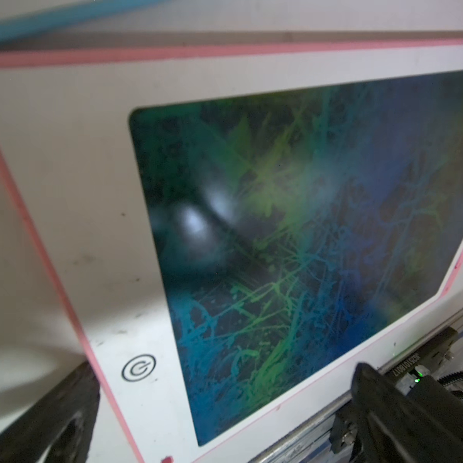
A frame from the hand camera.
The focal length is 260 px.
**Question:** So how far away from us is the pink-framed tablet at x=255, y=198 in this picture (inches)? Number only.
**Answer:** 3.6

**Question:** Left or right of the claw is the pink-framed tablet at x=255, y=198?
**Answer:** right

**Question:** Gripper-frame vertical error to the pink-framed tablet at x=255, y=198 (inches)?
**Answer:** 2.2 up

